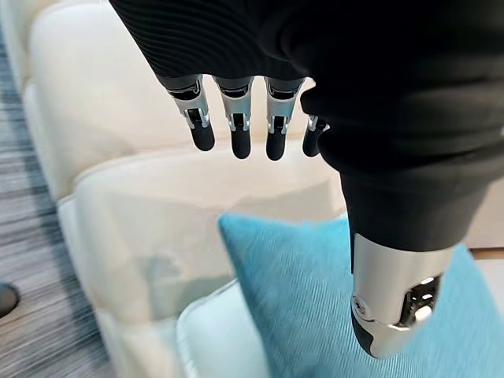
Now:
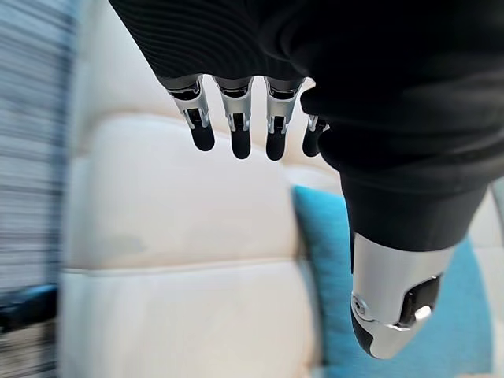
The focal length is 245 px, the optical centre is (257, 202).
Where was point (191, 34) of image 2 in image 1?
on the gripper
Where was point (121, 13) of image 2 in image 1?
on the gripper
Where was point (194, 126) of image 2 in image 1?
on the gripper
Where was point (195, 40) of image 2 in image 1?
on the gripper
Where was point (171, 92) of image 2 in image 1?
on the gripper
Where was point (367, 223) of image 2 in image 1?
on the gripper
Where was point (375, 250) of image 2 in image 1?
on the gripper
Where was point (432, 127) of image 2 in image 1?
on the gripper
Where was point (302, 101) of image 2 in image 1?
on the gripper
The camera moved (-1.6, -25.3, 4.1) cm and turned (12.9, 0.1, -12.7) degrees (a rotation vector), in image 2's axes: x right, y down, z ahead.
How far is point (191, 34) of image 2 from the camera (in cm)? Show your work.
In image 1: it moves with the camera, so can't triangulate
Depth by eye ~ 7.2 cm
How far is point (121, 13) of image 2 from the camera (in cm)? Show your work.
In image 1: it moves with the camera, so can't triangulate
Depth by eye ~ 6.8 cm
